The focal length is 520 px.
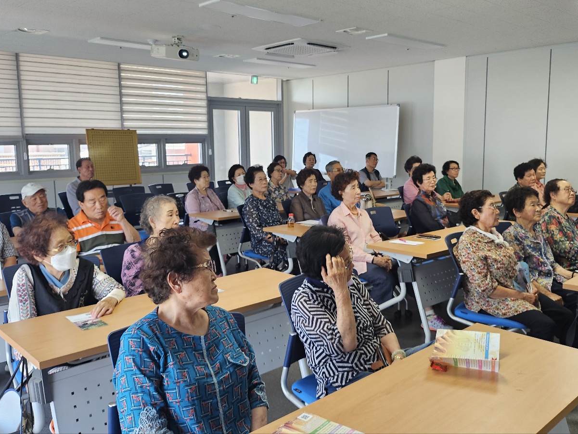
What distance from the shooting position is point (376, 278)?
4.39 metres

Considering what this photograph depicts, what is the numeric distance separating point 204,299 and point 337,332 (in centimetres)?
72

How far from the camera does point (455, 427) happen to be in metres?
1.52

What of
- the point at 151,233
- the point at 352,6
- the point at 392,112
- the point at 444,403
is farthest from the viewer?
the point at 392,112

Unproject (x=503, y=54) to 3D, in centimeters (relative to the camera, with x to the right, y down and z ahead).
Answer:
(371, -281, 897)

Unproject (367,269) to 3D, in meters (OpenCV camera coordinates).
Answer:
(0.68, 0.45, 4.45)

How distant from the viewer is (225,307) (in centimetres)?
265

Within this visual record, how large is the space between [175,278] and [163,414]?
0.42m

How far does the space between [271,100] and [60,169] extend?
517 cm

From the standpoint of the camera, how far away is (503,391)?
1.73 m

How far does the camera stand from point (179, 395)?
5.23ft

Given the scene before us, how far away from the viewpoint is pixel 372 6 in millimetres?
5704

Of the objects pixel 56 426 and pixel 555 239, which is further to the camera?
pixel 555 239

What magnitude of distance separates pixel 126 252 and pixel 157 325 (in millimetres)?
1680

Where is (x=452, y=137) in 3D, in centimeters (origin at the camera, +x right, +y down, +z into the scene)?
(312, -151, 989)

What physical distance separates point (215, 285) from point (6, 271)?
5.49 feet

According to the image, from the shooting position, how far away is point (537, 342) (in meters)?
2.17

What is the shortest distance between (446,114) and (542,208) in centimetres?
593

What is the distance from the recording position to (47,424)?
3.15 m

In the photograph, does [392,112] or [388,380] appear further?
[392,112]

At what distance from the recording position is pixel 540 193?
665 centimetres

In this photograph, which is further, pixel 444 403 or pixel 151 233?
pixel 151 233

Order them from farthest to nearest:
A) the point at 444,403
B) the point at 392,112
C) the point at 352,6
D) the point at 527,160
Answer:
the point at 392,112, the point at 527,160, the point at 352,6, the point at 444,403
